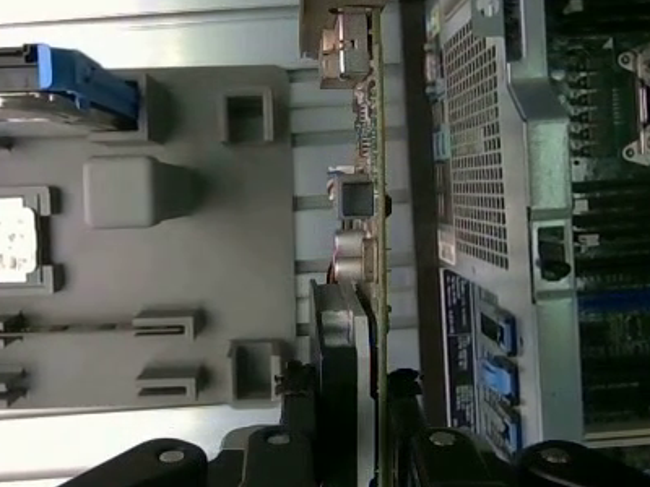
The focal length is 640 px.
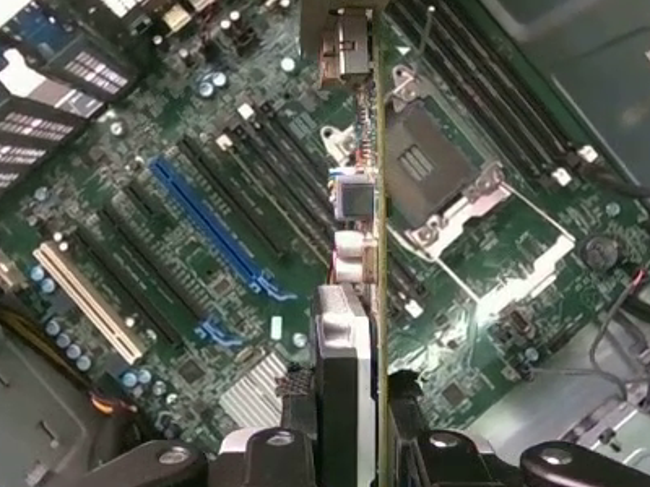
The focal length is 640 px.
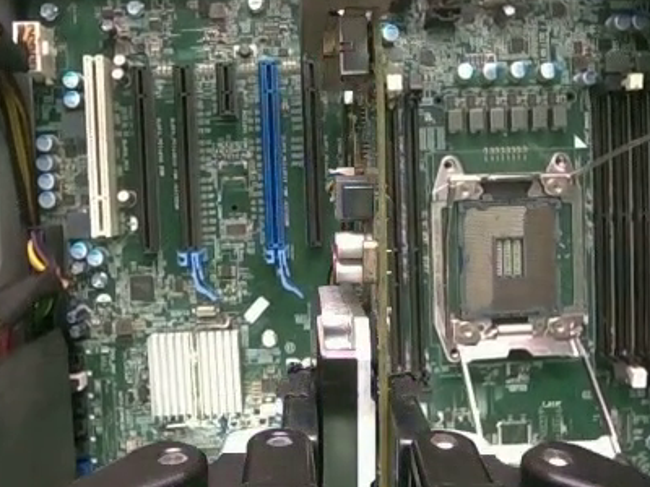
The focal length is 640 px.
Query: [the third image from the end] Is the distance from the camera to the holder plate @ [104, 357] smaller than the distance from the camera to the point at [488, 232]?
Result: No.
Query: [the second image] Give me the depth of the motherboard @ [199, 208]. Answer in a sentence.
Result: The camera is 0.366 meters from the motherboard @ [199, 208].
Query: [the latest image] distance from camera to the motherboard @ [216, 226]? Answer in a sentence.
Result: The camera is 0.313 meters from the motherboard @ [216, 226].
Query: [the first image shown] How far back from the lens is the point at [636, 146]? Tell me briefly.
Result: 0.384 meters from the camera.
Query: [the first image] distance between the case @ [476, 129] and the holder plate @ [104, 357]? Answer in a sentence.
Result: It's about 0.261 meters.
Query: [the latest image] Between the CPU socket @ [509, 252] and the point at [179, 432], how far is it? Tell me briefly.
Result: Straight line: 0.186 meters.
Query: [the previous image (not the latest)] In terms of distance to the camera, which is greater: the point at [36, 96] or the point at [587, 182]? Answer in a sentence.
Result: The point at [587, 182], it's more distant.
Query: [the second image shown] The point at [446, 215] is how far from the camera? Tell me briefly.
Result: 0.377 meters, roughly.
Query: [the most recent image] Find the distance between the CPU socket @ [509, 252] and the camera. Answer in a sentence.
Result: It's 0.322 meters away.
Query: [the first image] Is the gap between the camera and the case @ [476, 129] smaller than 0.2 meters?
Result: No.
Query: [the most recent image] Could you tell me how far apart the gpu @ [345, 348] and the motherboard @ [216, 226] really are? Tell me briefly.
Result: About 0.187 meters apart.
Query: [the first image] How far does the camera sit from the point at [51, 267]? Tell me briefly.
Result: Somewhere near 0.379 meters.
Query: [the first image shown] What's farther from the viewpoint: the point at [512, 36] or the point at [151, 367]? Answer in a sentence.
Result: It would be the point at [151, 367].
